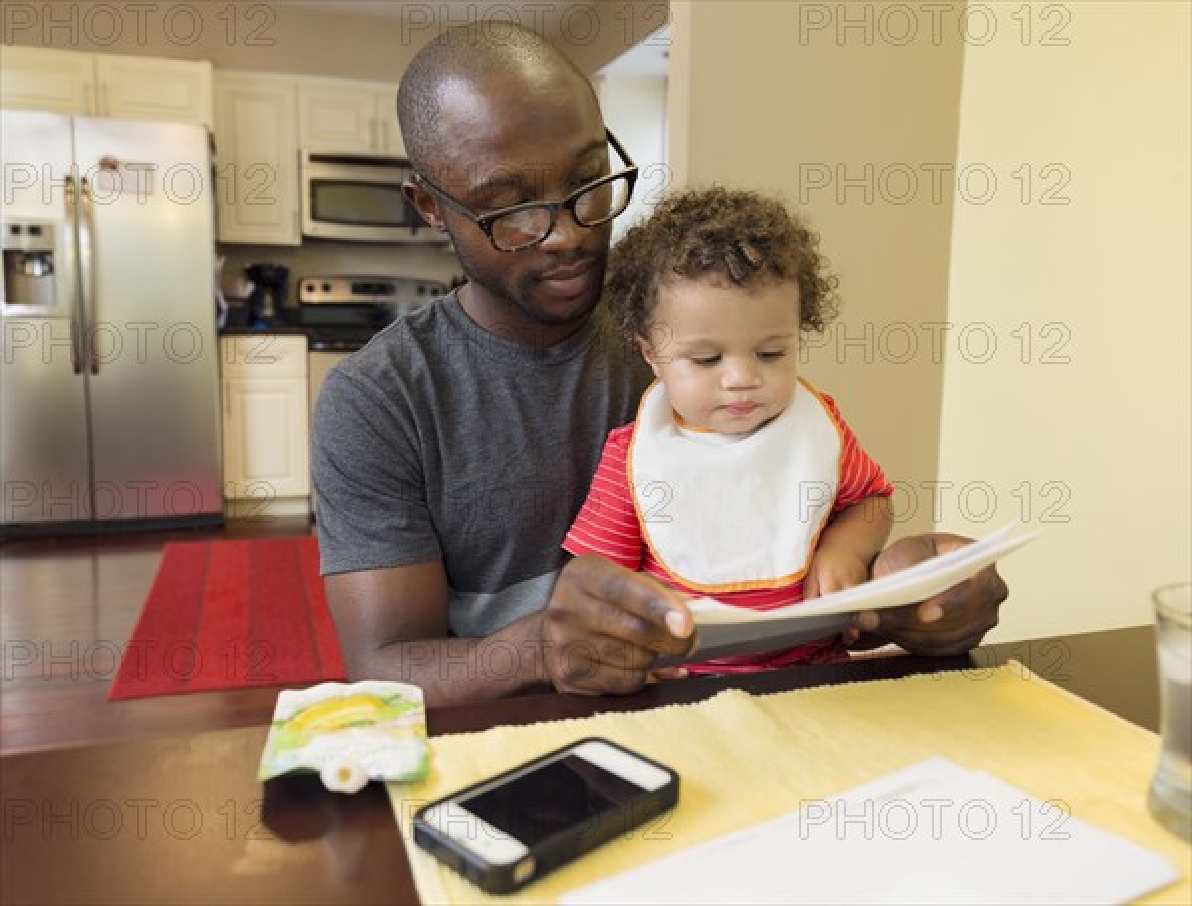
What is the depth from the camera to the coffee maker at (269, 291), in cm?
499.6
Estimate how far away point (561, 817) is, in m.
0.553
